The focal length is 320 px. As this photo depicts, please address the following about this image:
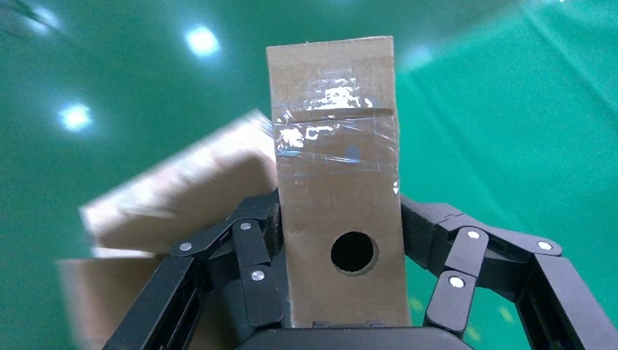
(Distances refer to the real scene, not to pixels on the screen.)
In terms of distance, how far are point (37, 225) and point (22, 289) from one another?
0.373 ft

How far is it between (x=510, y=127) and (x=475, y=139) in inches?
2.53

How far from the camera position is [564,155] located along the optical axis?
52.8 cm

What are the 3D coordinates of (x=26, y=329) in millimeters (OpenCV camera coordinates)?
(-499, 266, 555)

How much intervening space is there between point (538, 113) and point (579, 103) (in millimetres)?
71

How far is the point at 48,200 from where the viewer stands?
58.0cm

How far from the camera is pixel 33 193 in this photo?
583 mm

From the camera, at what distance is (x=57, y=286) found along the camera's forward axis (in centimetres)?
56.0

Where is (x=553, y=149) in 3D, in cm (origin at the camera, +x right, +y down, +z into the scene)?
(41.2, -5.0, 53.1)

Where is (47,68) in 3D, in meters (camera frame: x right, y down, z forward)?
(-0.509, -0.214, 0.608)

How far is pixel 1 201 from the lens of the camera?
585 mm

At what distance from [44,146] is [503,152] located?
0.83 metres

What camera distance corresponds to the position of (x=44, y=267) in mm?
566

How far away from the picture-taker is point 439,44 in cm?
57.2

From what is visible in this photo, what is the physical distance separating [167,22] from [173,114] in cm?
18.5

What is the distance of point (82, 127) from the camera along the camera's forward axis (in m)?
0.59

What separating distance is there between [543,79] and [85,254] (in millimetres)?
869

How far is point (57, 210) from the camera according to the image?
57.6cm
